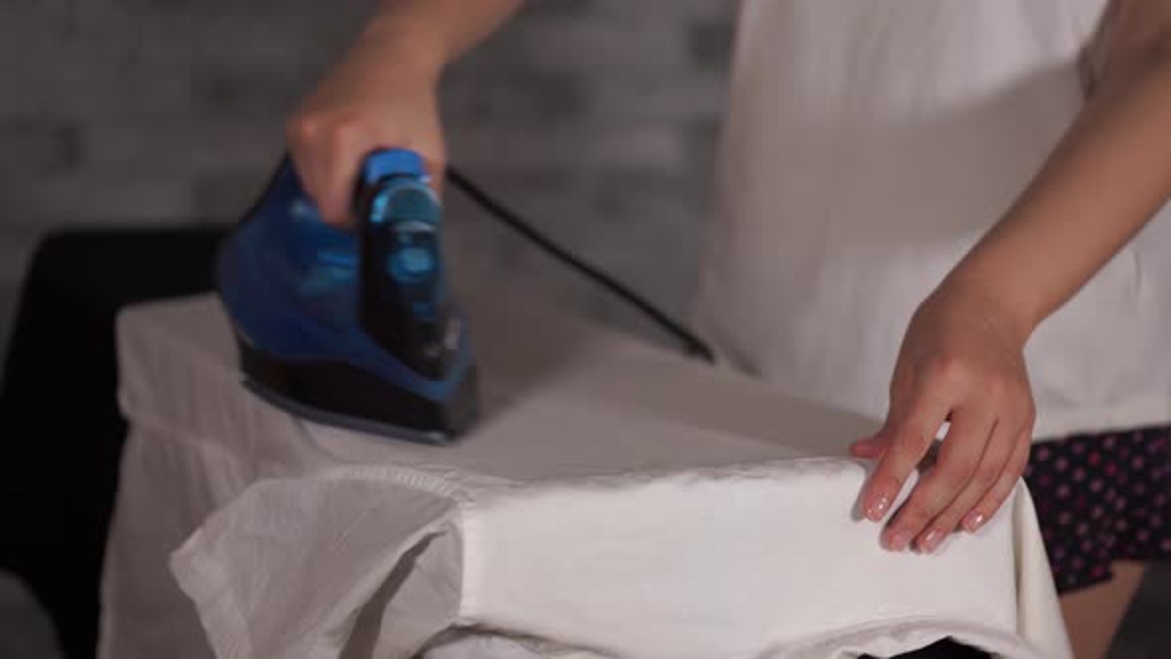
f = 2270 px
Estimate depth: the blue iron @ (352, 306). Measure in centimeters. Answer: 164.8 cm
